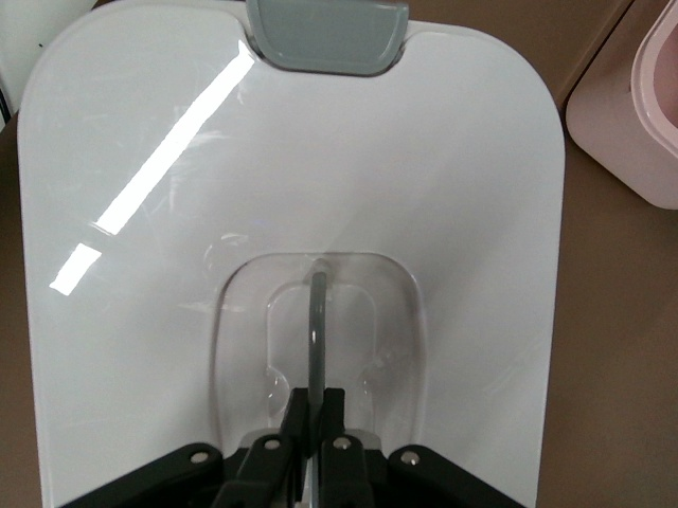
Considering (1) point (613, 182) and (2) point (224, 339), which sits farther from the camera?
(1) point (613, 182)

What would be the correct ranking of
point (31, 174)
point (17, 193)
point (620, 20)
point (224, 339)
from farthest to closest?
point (620, 20) > point (17, 193) > point (224, 339) > point (31, 174)

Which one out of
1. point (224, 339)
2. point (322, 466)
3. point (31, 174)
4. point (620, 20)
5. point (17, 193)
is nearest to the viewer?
point (322, 466)

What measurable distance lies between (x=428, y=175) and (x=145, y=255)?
0.12 m

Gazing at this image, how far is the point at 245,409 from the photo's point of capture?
7.31 inches

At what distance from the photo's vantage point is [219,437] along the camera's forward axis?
0.608ft

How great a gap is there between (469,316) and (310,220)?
83 mm

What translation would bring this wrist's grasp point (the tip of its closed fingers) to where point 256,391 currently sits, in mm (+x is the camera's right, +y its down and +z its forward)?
(-28, -2, 21)

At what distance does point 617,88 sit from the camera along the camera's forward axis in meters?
0.36

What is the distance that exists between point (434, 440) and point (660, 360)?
18.62 inches

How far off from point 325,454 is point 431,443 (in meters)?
0.10

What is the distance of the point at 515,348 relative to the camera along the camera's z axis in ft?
0.61

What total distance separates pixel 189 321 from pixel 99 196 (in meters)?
0.06

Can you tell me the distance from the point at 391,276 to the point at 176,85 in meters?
0.12

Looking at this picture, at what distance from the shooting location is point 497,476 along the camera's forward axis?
0.644ft

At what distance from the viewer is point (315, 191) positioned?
0.571 ft

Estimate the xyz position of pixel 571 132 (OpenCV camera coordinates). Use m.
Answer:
(0.256, -0.141, 0.455)

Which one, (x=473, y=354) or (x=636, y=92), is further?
(x=636, y=92)

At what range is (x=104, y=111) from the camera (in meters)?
0.15

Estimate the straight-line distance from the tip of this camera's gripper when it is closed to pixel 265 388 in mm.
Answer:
33

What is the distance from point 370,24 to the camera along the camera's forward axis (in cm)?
15.8

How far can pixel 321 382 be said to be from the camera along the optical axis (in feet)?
0.51

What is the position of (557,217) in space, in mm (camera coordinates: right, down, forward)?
(94, -18, 177)

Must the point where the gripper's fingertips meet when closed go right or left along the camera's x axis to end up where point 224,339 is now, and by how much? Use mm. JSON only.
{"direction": "left", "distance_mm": 42}

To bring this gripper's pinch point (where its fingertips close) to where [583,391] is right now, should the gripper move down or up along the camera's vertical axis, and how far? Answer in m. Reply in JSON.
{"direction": "down", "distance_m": 0.099}

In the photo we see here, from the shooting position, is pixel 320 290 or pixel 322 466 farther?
pixel 320 290

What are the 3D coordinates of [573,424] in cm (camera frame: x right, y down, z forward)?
(28.4, 20.4, 49.9)
